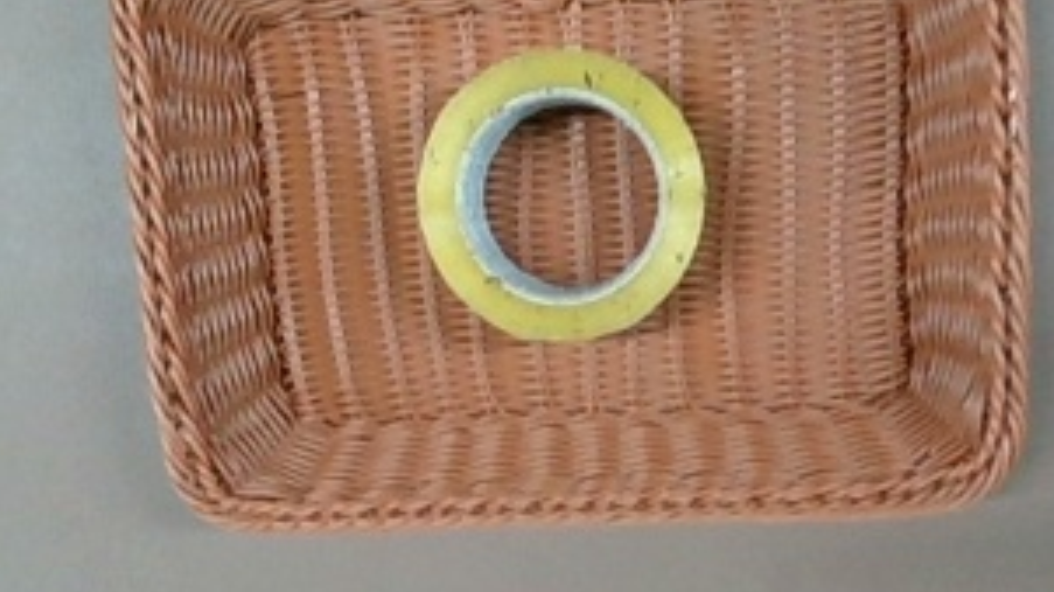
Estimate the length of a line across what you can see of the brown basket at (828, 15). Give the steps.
Actual span ≈ 34.4 cm
Edges: (138, 225), (1022, 178)
Span in the image = √((1022 − 138)² + (225 − 178)²) = 885 px
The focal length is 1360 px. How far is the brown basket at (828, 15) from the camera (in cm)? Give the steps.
Depth = focal length × actual span ÷ span in the image = 1360 × 34.4 ÷ 885 = 52.9 cm
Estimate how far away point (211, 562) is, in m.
0.621
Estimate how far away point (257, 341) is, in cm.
58.8
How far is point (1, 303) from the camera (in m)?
0.604
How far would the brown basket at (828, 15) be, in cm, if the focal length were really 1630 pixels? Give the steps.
Depth = focal length × actual span ÷ span in the image = 1630 × 34.4 ÷ 885 = 63.4 cm
